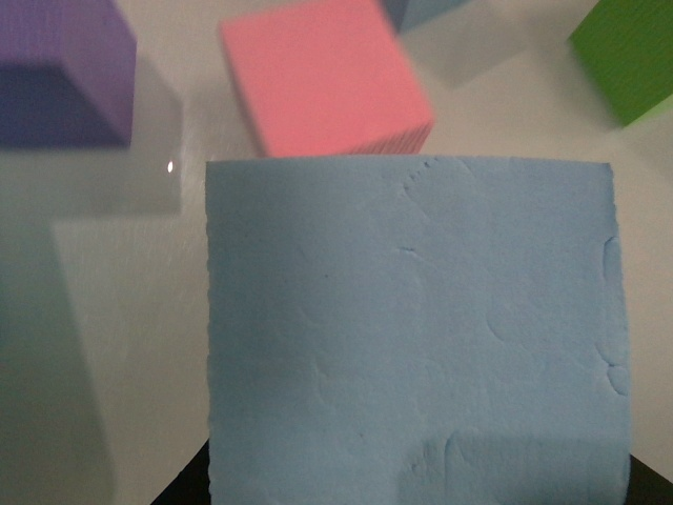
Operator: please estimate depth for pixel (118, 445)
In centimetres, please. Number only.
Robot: 17.3
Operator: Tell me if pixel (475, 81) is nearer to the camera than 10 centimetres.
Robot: no
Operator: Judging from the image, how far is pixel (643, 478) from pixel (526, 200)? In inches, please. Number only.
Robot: 1.8
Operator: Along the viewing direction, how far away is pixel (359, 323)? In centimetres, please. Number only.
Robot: 6.0
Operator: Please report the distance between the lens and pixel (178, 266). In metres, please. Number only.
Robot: 0.193
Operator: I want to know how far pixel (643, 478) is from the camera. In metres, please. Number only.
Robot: 0.064
